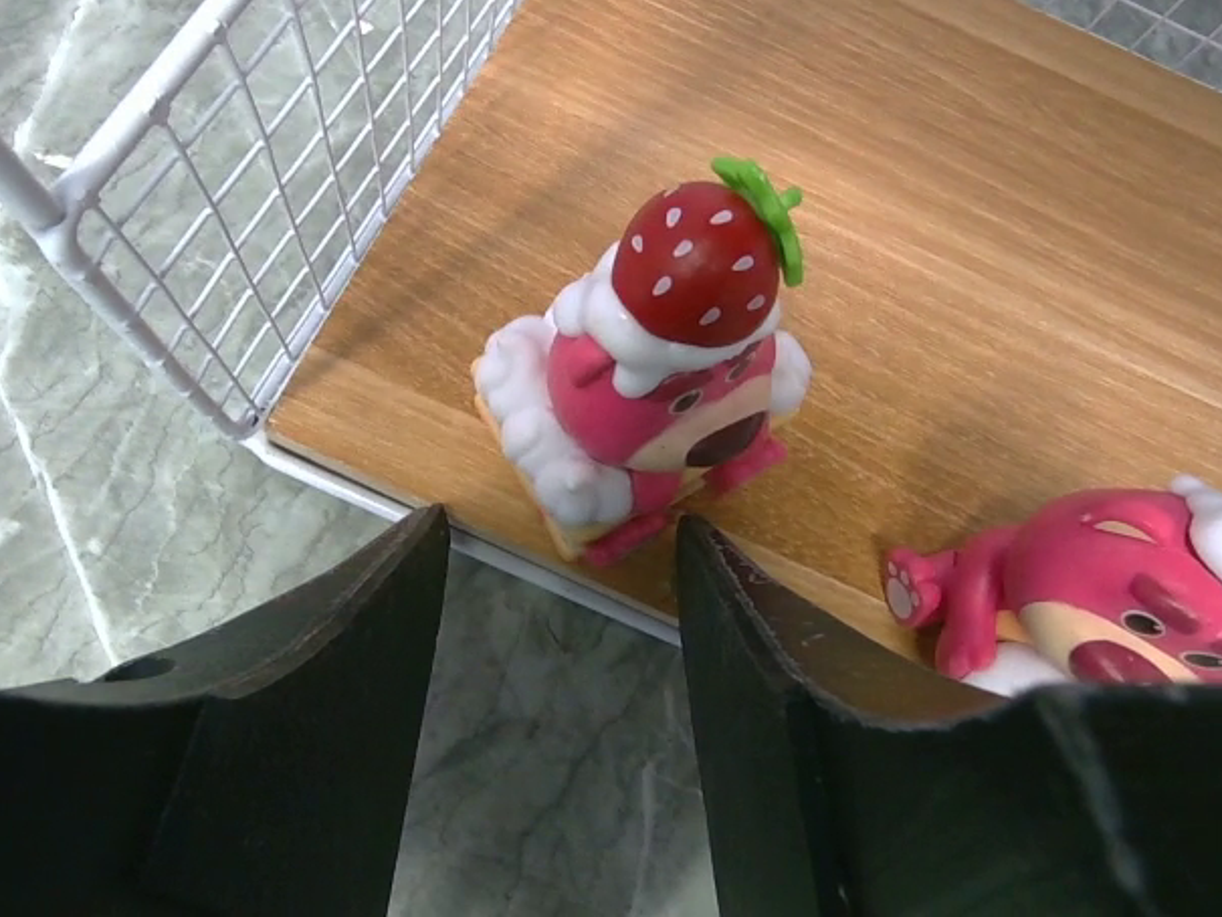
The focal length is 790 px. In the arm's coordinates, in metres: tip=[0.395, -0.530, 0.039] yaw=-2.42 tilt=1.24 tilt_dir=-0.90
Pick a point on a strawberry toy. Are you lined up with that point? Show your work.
Strawberry toy: at (655, 382)
Where the gripper would land if it went straight down: (559, 531)
Gap right in the picture ~ 0.007 m
Gap up in the picture ~ 0.008 m
Picture right, in the arm's axes = (cos(yaw), sin(yaw)) = (cos(-2.42), sin(-2.42)) = (-0.751, -0.661)
Picture up, in the arm's axes = (-sin(yaw), cos(yaw)) = (0.661, -0.751)
Move = gap right * picture right + gap up * picture up = 0.007 * (-0.751, -0.661) + 0.008 * (0.661, -0.751) = (0.000, -0.011) m
Target = tip + move = (0.395, -0.530) + (0.000, -0.011) = (0.395, -0.541) m
Distance to move = sqrt(0.000**2 + (-0.011)**2) = 0.011 m
Lined up (within 0.02 m)? 0.011 < 0.02, so yes
